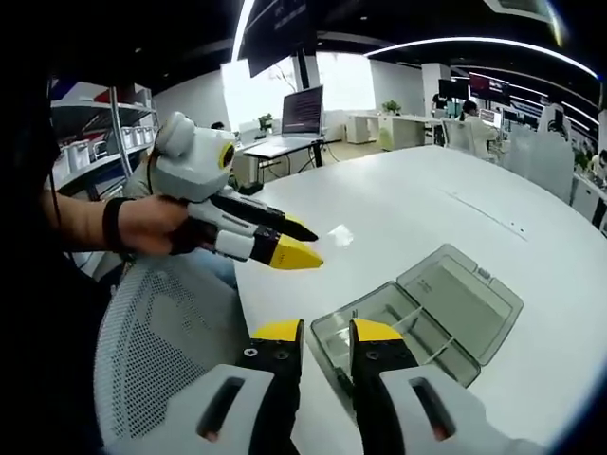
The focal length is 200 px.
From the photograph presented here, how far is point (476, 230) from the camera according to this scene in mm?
343

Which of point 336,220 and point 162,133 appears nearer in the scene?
point 162,133

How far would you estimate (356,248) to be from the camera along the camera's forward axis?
0.36 meters

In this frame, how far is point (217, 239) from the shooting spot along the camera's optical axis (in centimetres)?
14.6

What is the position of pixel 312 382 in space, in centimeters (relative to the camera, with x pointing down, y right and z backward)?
(17.1, -0.7, -18.0)

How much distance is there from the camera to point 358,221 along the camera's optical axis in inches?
17.23

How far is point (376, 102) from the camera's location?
440.4 cm

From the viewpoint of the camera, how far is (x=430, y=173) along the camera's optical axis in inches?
24.71

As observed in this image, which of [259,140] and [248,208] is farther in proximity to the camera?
[259,140]

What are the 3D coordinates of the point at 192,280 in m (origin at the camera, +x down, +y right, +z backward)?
(0.067, -0.176, -0.232)

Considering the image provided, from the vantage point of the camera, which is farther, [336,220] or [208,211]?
[336,220]

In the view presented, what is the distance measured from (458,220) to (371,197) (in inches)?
9.43

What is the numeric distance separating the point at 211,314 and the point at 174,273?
0.07 metres

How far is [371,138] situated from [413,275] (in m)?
4.96

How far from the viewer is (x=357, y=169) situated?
0.73 meters

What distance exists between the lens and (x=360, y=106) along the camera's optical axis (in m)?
4.36

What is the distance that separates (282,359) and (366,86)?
5721 millimetres

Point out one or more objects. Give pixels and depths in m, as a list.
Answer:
- box [417, 318]: 0.198 m
